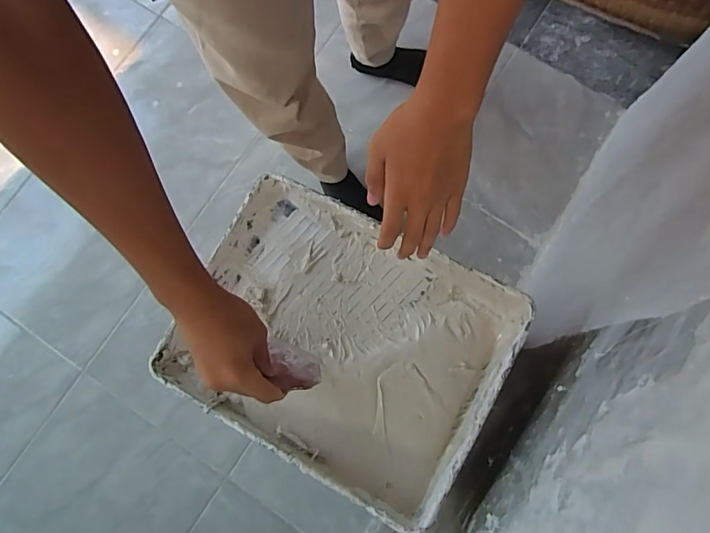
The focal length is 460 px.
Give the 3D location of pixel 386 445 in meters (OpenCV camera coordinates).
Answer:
(0.036, 0.203, 0.508)

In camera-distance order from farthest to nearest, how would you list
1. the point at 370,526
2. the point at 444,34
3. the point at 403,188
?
the point at 370,526 > the point at 403,188 > the point at 444,34

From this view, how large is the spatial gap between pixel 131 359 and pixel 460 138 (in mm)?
910

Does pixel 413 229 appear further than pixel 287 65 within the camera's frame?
No

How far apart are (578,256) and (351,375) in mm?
432

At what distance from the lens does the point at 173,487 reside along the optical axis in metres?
0.948

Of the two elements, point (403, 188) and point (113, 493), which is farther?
point (113, 493)

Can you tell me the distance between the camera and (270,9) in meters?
0.541

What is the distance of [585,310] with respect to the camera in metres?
0.540

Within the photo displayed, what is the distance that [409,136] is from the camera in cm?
39.3

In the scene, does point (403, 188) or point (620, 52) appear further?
point (620, 52)

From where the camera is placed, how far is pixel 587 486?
0.306 metres

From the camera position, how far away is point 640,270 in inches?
18.22

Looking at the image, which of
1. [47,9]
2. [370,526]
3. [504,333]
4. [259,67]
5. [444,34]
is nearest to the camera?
[47,9]

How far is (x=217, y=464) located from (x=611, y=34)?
4.540 feet

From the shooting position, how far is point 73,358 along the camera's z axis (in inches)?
39.91

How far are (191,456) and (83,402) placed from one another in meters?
0.265

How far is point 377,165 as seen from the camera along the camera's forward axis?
427 mm

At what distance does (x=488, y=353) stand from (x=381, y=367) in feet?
0.425

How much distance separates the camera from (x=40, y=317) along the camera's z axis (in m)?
1.040

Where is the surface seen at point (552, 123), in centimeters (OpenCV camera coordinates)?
(46.5, -33.2, 110.1)

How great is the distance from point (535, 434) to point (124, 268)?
0.958m

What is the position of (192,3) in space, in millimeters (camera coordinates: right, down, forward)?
(-169, -274, 511)
